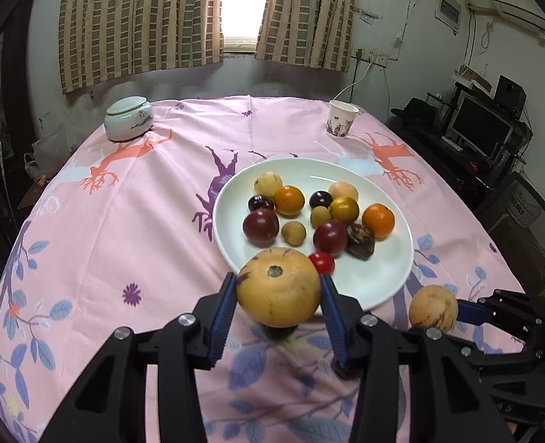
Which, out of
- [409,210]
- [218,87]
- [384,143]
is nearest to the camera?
[409,210]

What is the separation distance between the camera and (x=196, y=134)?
18.11 inches

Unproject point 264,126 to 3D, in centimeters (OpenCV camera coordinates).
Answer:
(-2.0, -22.7, 50.9)

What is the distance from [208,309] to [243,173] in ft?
0.816

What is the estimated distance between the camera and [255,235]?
0.804 ft

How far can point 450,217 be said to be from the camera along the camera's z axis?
333 mm

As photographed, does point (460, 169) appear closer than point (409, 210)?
No

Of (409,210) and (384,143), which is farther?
(384,143)

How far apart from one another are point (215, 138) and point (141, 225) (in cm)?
26.6

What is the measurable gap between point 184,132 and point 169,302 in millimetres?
392

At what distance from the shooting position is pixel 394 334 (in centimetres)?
6.6

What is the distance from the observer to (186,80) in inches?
36.42

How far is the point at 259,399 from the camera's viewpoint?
15.0 centimetres

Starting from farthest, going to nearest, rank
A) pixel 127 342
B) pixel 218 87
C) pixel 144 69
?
pixel 218 87 → pixel 144 69 → pixel 127 342

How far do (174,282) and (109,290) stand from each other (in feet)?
0.277

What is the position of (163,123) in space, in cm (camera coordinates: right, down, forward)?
(-28.9, -25.8, 50.5)

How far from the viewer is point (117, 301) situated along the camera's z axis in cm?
19.4

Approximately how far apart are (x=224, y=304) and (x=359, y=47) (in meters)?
1.383

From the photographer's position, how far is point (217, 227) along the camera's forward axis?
0.240 m

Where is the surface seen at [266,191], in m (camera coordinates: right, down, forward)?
(-0.008, -0.040, 0.296)

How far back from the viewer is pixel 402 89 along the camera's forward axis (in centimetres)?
108.7

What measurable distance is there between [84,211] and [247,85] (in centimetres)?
102.9

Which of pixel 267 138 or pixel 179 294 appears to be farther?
pixel 267 138
